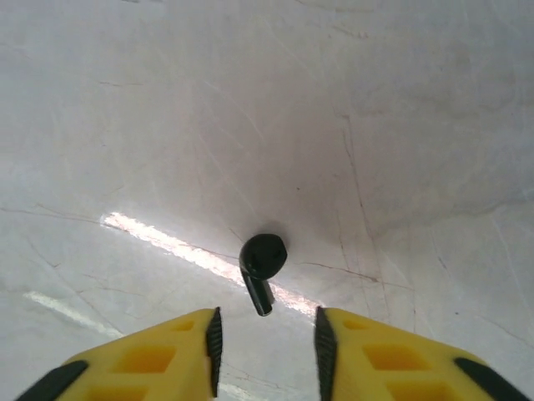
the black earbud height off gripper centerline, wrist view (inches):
0.3 up
